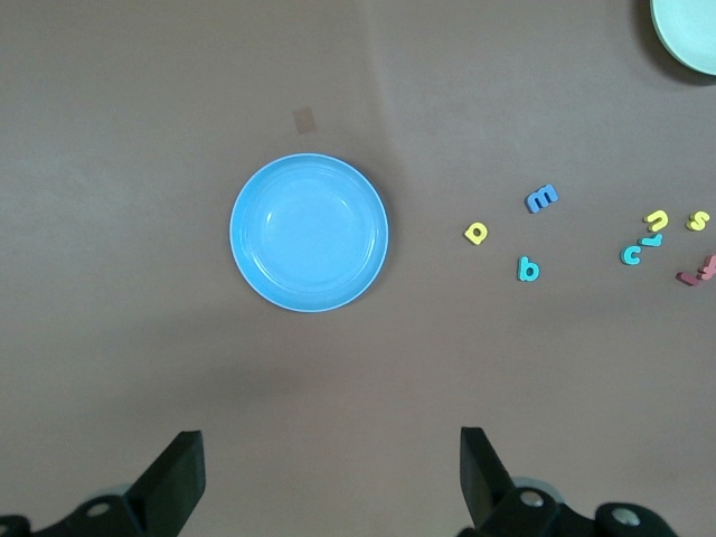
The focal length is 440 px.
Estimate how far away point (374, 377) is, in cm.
59.5
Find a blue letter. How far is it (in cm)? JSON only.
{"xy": [538, 200], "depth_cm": 55.6}
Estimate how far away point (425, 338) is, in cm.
58.6
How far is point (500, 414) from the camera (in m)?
0.603
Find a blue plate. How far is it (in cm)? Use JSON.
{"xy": [309, 220], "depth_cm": 55.8}
